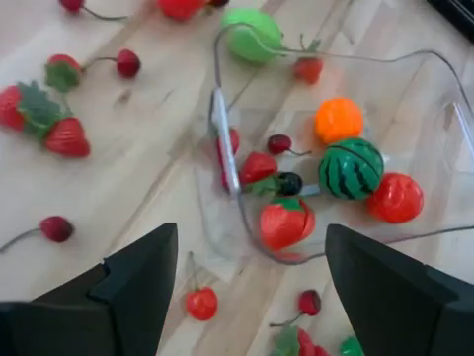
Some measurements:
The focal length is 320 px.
### Suppose a coordinate system puts the orange ball located at (338, 114) at a higher x than the cherry located at (55, 227). Toward which image side, right or left, does x increase?
right

### Which direction should the cherry located at (55, 227) be nudged, right or left, to bring it sideways toward the green striped melon ball located at (352, 164) in the picture?
right

### Reading the image line by line, starting at the top like a page of text, which of the orange ball located at (338, 114) or the round red fruit located at (395, 202) comes earlier?
the orange ball

### Scanning sideways across the image, starting from which edge, left or right, would the green striped melon ball located at (352, 164) turn up sooner?
right

### If the orange ball located at (338, 114) and the cherry located at (55, 227) were slid sideways until both sat on one line of sight from the camera, which would be hidden behind the other, the cherry located at (55, 227) or the orange ball located at (338, 114)?
the orange ball

